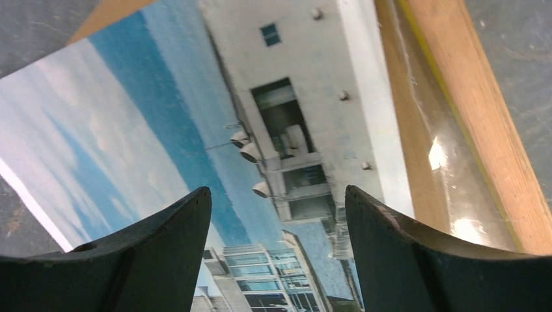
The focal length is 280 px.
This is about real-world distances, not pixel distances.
Point (116,240) and point (296,57) sit about 0.108m from each other.
The distance from the camera to point (287,200) is 0.178m.
The distance from the camera to point (296,57) exceeds that to point (116,240) by 0.060m.
The scene depth at point (308,19) is 0.129m.
Point (287,200) lies at a distance from point (308,19) of about 0.103m.
From point (127,135) to point (174,34) it is 0.077m.
